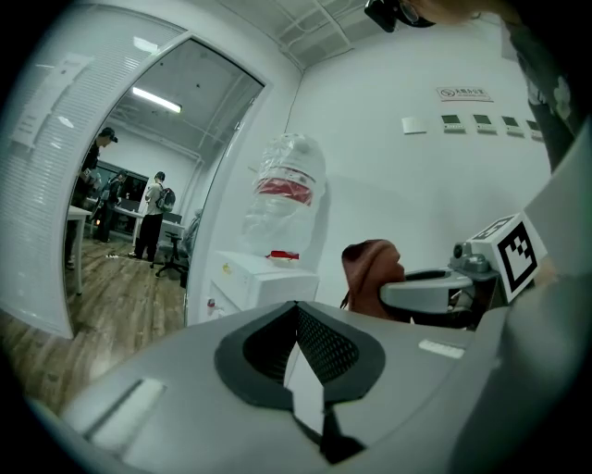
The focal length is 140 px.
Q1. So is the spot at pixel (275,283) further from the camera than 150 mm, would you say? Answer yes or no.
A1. Yes.

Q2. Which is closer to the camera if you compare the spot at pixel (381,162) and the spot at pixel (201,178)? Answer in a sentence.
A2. That would be the spot at pixel (381,162).

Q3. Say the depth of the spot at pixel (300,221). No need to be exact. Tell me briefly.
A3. Approximately 423 mm.

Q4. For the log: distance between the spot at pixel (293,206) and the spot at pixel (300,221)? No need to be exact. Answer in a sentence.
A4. It comes to 50 mm.

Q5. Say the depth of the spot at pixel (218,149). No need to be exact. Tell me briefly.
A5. About 3082 mm from the camera.

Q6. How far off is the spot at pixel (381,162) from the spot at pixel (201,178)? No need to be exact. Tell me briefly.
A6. Just about 4412 mm.

